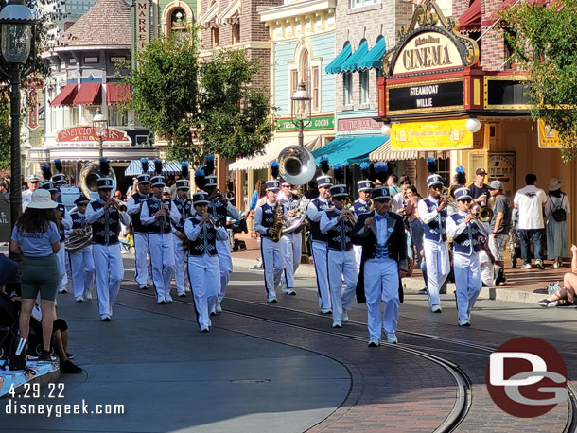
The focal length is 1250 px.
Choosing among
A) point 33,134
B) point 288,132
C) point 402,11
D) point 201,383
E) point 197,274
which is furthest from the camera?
point 33,134

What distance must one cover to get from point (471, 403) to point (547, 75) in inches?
405

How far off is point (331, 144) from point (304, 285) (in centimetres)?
1558

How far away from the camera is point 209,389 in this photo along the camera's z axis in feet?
36.2

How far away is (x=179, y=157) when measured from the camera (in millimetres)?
37062

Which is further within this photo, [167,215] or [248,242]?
[248,242]

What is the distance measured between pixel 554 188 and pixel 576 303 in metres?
6.37

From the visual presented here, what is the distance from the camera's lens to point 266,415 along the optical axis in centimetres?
985

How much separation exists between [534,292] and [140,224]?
6211 millimetres

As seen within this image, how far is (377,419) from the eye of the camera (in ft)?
31.6

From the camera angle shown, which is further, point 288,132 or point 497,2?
point 288,132

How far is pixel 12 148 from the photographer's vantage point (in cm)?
1416

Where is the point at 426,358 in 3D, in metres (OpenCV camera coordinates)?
(1.41, 1.46, 12.84)

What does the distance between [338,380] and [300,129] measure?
19301mm

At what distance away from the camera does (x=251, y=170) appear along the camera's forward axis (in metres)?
42.2

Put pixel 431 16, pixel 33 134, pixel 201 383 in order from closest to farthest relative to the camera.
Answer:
pixel 201 383 < pixel 431 16 < pixel 33 134

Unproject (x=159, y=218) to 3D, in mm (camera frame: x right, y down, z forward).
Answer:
(-1926, 35, 18703)

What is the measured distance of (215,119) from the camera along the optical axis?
120 ft

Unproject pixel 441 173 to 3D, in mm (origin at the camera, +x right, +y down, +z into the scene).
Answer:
(3851, -1085, 31609)

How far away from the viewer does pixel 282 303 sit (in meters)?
18.7

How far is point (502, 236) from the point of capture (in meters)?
21.2

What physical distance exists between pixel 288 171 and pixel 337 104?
15717 millimetres

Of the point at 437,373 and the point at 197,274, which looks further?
the point at 197,274
